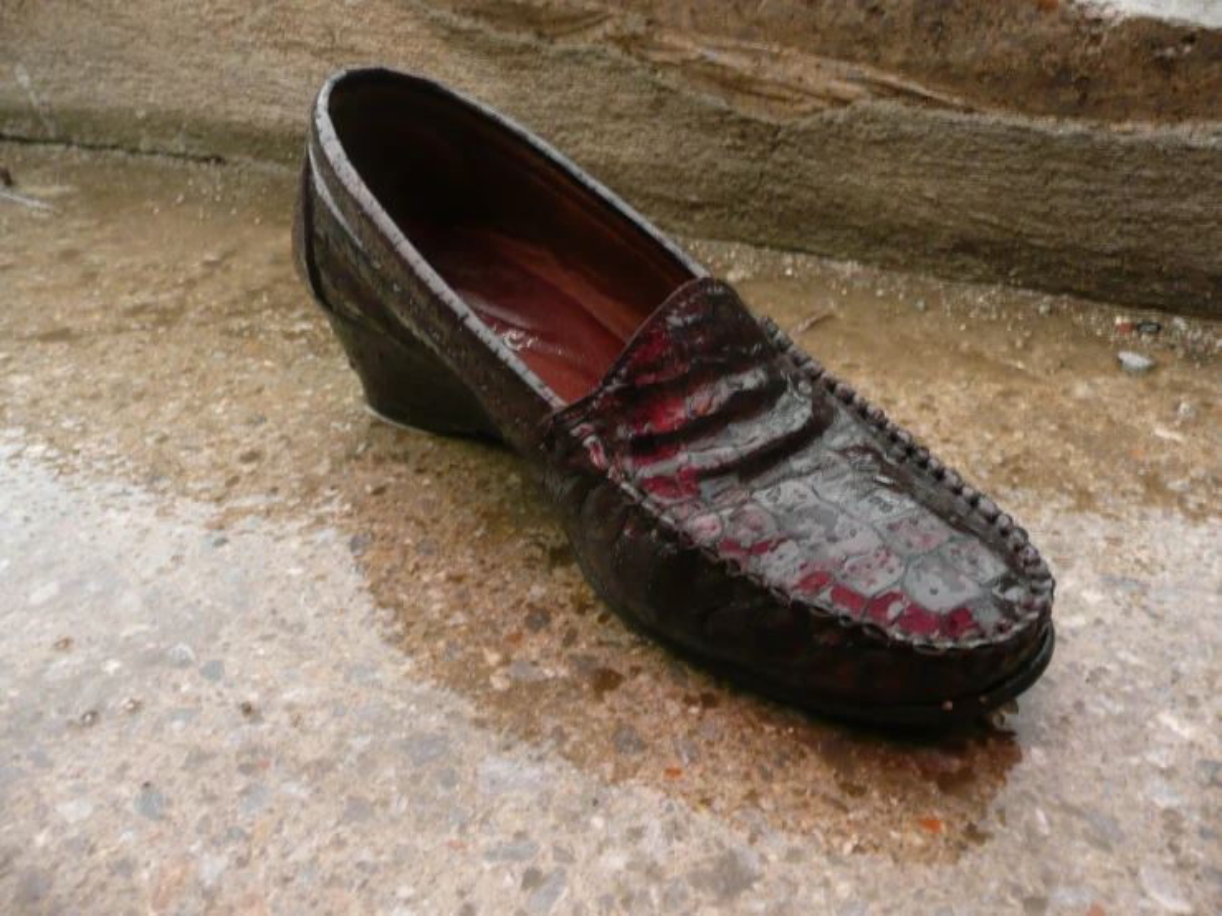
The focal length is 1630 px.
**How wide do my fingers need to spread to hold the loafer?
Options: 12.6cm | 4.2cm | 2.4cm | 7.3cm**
7.3cm

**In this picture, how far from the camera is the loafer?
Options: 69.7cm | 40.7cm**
40.7cm

